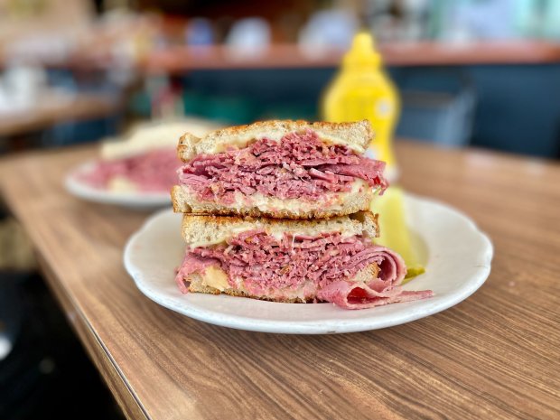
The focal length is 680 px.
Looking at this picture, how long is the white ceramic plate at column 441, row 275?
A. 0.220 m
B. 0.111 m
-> A
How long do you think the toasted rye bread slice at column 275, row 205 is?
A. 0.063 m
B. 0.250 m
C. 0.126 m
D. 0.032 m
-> C
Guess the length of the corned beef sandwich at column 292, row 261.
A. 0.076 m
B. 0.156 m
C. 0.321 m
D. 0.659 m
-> B
